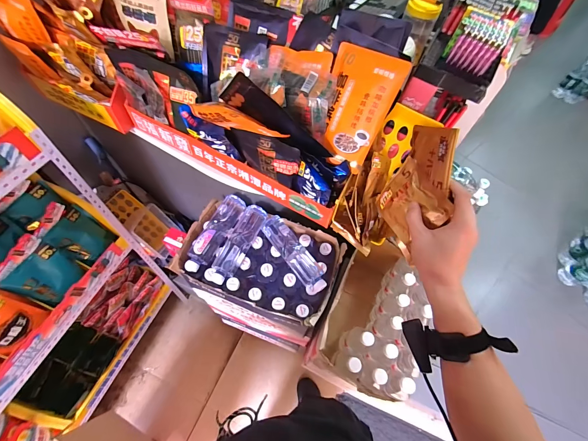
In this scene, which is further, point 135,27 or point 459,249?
point 135,27

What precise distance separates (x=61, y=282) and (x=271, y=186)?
2.428 ft

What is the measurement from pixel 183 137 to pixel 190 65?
175 mm

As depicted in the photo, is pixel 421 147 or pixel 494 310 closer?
pixel 421 147

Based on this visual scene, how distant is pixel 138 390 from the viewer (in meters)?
1.268

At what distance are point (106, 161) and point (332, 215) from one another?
1.045 meters

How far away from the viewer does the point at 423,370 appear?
0.400 m

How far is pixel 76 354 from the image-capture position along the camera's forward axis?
1.055 metres

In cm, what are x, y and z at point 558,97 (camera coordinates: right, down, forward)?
(194.2, -89.7, 204.9)

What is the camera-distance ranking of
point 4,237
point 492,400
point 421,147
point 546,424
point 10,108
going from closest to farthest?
point 492,400 → point 421,147 → point 10,108 → point 4,237 → point 546,424

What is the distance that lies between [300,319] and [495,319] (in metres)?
1.627

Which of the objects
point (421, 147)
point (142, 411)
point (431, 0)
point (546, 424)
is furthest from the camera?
point (546, 424)

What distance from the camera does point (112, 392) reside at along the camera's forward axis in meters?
1.184

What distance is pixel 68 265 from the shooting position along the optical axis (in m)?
0.883

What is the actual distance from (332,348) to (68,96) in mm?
1073

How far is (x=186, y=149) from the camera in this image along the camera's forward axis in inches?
30.70

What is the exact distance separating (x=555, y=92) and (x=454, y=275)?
8.468 ft

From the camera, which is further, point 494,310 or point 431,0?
point 494,310

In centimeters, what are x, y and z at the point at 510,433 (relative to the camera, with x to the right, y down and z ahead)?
(24.9, 24.4, 32.0)

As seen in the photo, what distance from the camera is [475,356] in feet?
1.173

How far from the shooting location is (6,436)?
85.4cm

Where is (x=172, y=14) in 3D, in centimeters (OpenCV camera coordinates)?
(-27.4, -46.3, 63.0)

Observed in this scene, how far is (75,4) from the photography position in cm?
63.9
